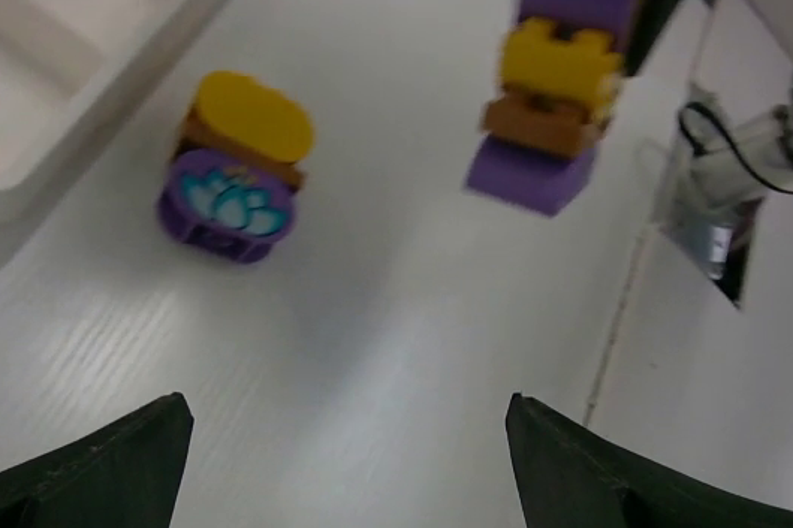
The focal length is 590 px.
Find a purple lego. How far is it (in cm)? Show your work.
Location: (228, 208)
Endpoints: (166, 184), (289, 230)
Apparent span = √((289 - 166)² + (230 - 184)²) = 131 px
True span ≈ 6.1 cm
Distance from the camera = focal length × true span / apparent span = 590 × 6.1 / 131 = 27.5 cm
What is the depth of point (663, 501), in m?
0.079
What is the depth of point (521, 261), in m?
0.409
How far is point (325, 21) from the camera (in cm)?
37.0
